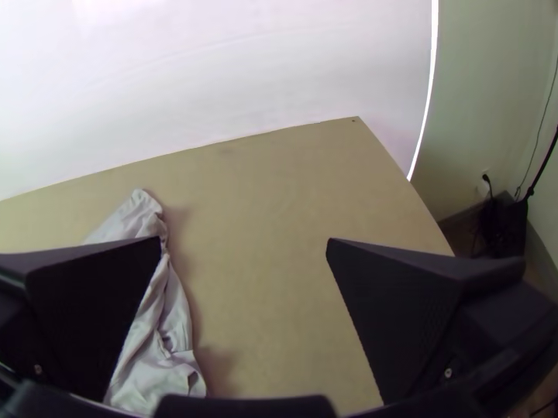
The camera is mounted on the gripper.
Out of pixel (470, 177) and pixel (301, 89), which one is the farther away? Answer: pixel (470, 177)
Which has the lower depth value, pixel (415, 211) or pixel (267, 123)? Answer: pixel (415, 211)
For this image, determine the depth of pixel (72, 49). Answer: approx. 347 millimetres
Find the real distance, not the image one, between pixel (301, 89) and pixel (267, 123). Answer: approx. 111 millimetres
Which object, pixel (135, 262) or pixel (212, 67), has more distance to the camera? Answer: pixel (212, 67)
